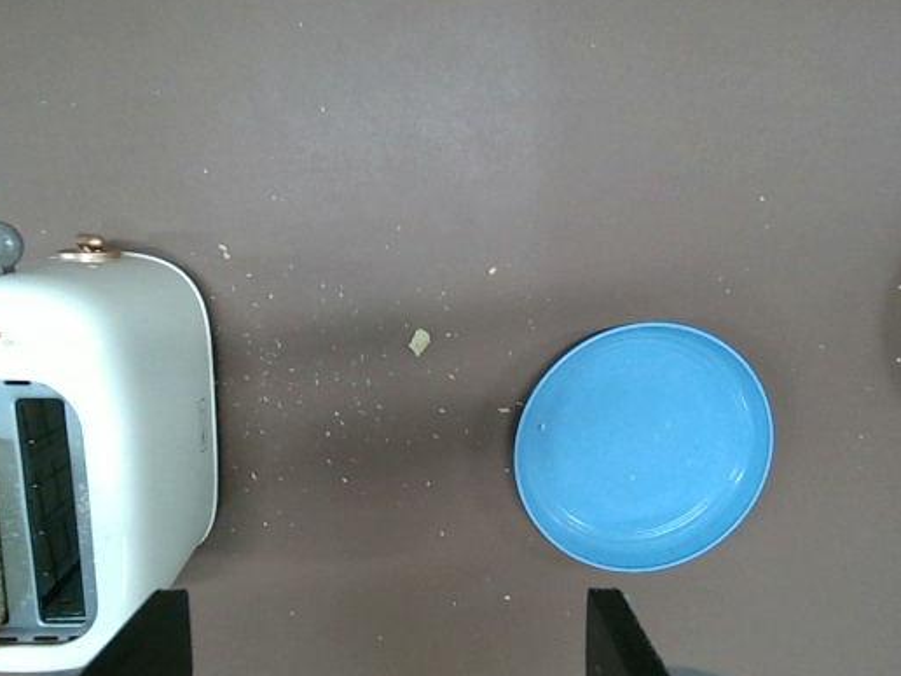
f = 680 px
Q: Vertical offset of the toaster w.r.t. gripper axis, end-effector frame. Answer in cm.
A: up 4.4
Q: In gripper-forward terms, how far away is the plate at [643, 449] from the tips? Answer in cm.
A: 35.9
Q: Sideways, where's the plate at [643, 449] compared to the fingertips? Answer in cm.
A: right 17.3
Q: Where is the toaster left-right relative to the gripper fingers, and how far? Answer in cm.
A: left 16.8
Q: How far does the hand have to reach forward to get level with the toaster? Answer in cm.
A: 17.9
